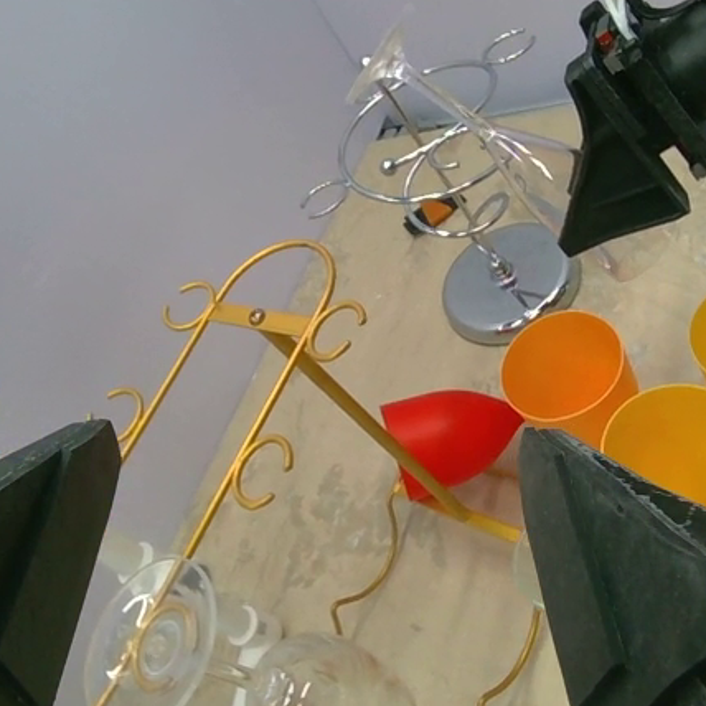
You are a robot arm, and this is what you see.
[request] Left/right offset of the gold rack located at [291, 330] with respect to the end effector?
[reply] 0.9 inches left, approximately.
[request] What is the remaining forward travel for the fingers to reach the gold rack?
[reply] Still 6.2 inches.
